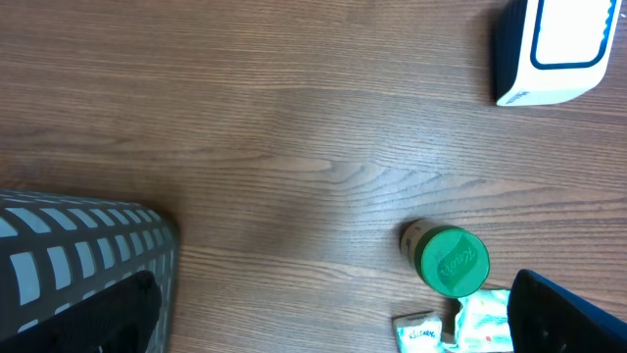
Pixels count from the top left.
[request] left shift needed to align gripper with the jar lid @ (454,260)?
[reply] no
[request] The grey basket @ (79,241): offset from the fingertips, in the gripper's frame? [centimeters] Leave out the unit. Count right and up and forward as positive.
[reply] [-14.9, -5.3, 9.1]
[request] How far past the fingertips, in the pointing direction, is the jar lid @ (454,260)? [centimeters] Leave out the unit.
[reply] 16.2
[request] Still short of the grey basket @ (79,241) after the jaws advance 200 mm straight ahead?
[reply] no
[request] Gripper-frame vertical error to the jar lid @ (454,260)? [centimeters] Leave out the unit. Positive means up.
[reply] -12.8
